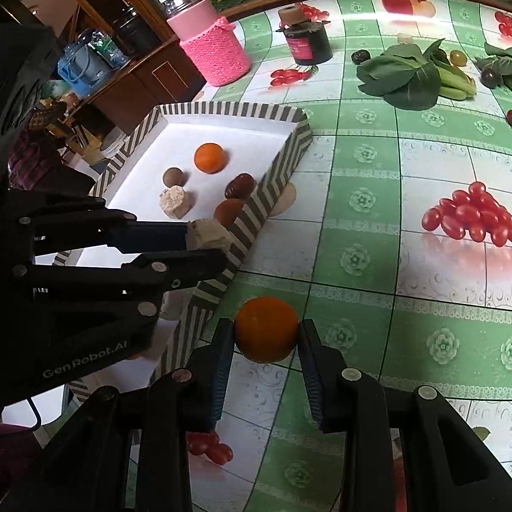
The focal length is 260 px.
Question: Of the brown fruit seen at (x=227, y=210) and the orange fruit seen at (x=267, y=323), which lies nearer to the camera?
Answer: orange fruit

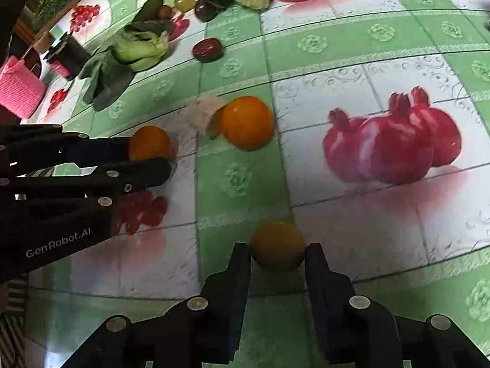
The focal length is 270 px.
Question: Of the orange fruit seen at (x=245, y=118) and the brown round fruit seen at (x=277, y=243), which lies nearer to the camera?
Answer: brown round fruit

